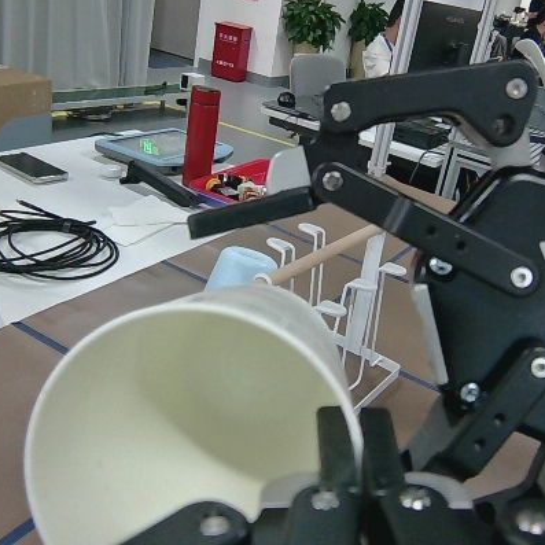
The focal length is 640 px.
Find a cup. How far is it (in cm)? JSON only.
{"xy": [183, 404], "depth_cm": 20.9}
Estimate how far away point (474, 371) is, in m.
0.18
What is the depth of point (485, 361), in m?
0.18
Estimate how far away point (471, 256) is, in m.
0.17
